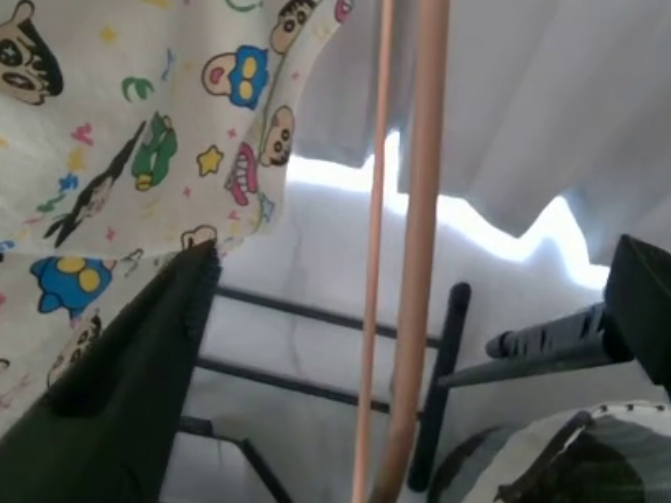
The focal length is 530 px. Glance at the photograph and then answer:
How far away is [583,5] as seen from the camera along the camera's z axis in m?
0.664

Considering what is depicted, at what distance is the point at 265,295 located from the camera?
3.638ft

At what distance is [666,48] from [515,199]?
428 mm

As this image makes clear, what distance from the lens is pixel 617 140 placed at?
878 millimetres

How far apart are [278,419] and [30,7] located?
92.1 centimetres

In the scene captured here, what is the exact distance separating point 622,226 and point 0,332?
104.0 cm

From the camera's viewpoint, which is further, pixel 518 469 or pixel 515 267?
pixel 515 267

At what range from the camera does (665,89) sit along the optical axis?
2.446ft

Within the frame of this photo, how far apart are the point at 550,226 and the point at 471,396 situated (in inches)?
15.64

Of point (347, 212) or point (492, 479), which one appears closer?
point (492, 479)

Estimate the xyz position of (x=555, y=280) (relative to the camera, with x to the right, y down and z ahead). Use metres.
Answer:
(0.466, 0.060, 1.086)

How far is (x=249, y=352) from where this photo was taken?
1.082m

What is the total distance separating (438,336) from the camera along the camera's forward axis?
3.532ft

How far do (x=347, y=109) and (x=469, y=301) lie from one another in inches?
18.38

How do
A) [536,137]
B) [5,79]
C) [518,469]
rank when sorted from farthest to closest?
[536,137] > [518,469] > [5,79]

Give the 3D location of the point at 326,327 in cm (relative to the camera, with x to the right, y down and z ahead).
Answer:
(-1.6, 15.7, 109.3)

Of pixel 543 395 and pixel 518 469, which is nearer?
pixel 518 469

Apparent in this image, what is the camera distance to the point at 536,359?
1.499ft

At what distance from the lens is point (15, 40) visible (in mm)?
243

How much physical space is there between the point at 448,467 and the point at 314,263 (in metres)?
0.478

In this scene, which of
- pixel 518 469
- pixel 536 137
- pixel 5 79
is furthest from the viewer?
pixel 536 137

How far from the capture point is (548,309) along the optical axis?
1076 mm

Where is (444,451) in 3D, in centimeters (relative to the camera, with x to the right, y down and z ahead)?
(21.4, 38.9, 100.5)
